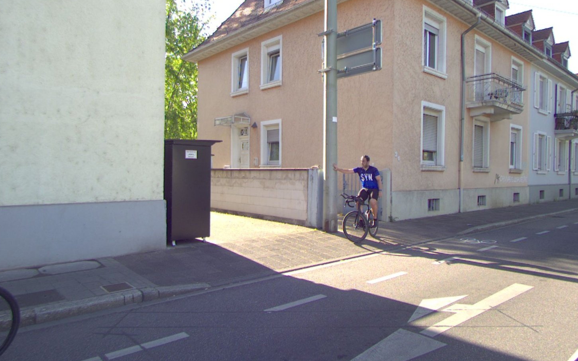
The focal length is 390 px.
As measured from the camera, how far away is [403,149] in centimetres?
1270

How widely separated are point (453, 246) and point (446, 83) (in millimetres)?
7800

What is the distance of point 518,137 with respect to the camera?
803 inches

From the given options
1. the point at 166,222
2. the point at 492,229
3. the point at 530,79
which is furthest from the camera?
the point at 530,79

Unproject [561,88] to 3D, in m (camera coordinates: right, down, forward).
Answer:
(16.10, -5.26, 24.49)

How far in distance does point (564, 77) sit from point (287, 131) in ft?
64.5

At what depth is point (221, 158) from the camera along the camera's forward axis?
19111mm

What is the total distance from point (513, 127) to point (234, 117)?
13.1m

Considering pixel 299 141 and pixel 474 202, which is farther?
pixel 474 202

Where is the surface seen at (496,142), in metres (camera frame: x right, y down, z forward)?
(9.04, -1.62, 17.91)

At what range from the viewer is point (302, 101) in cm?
1508

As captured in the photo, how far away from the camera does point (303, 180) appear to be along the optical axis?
10326mm

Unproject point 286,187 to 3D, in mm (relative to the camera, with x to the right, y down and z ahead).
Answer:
(-94, 170, 10814)

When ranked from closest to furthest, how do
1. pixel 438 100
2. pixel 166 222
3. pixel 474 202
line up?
pixel 166 222, pixel 438 100, pixel 474 202

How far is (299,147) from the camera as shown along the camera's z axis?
15239 mm

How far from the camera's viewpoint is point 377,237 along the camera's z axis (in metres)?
9.44

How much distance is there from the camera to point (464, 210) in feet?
50.9

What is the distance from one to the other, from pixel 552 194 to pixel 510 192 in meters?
6.71

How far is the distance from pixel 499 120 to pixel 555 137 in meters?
8.34

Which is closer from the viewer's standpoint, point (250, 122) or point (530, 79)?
point (250, 122)

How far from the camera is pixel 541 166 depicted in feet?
75.8

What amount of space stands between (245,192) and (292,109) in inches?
187

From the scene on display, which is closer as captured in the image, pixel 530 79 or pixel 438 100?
pixel 438 100
